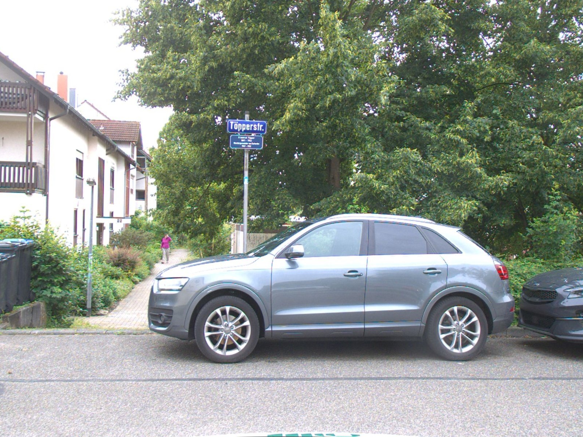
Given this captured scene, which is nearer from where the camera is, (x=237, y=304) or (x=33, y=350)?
(x=237, y=304)

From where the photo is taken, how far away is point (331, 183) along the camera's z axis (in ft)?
42.6

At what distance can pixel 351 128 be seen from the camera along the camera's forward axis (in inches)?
376

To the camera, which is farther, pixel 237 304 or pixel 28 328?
pixel 28 328

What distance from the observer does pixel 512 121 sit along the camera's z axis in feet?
38.0

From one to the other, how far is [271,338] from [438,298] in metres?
1.88

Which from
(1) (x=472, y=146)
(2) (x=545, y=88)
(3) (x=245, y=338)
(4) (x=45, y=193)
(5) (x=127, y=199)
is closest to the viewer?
(3) (x=245, y=338)

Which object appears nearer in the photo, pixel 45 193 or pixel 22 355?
pixel 22 355

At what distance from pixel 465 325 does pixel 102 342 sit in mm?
4425

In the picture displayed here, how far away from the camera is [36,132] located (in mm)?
22780

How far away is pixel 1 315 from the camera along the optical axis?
28.1ft

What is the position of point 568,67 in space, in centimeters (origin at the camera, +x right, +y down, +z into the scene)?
(565, -295, 1208)

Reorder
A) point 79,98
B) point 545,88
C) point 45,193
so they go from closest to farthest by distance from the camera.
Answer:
1. point 545,88
2. point 45,193
3. point 79,98

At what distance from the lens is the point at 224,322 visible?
20.6 ft

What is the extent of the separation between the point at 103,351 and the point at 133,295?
47.8 feet

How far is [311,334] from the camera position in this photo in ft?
20.7

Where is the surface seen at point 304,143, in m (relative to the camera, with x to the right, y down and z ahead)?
(0.27, -1.49, 12.19)

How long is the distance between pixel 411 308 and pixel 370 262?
26.1 inches

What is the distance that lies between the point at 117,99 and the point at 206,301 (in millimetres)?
7263

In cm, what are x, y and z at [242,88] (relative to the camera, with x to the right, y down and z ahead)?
(-83, -210, 996)

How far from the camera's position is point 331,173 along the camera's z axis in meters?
13.1

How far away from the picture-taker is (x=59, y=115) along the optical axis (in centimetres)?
2489

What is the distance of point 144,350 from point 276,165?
6.20 m
